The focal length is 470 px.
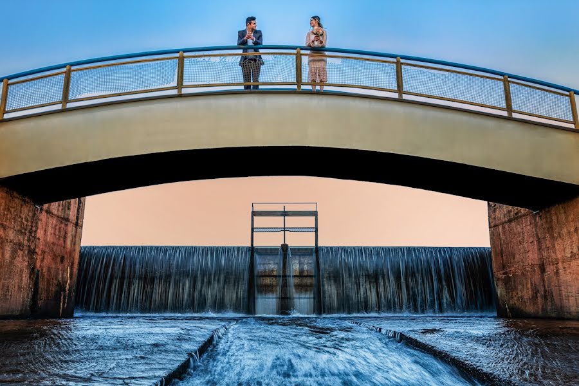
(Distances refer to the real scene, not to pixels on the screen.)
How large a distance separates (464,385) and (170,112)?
625cm

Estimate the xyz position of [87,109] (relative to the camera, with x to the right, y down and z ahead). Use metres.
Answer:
(-3.39, -1.40, 7.93)

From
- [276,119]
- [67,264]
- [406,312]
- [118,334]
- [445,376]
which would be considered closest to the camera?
[445,376]

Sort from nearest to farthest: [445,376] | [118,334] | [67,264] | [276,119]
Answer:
[445,376] < [118,334] < [276,119] < [67,264]

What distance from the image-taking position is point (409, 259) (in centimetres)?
1708

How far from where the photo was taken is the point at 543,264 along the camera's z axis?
367 inches

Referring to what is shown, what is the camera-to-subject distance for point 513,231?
10.7 meters

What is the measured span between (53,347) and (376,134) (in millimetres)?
5662

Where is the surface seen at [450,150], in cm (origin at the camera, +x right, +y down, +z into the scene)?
(266, -71, 780)

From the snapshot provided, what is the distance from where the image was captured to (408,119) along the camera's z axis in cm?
791

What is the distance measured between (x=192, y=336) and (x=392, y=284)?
42.0 ft

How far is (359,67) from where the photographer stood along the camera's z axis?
7.86m

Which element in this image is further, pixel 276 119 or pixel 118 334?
pixel 276 119

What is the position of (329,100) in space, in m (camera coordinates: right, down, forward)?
(0.66, -1.55, 7.90)

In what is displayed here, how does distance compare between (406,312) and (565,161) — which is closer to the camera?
(565,161)

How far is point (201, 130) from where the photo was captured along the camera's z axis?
772 cm

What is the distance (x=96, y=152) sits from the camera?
7691 millimetres

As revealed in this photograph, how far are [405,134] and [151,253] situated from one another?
11931 millimetres

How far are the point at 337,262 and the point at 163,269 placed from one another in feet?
20.2

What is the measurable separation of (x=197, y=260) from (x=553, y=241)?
37.9 feet

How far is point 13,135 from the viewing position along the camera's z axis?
7949 millimetres

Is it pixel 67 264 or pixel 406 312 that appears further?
pixel 406 312

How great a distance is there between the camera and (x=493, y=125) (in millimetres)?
8039
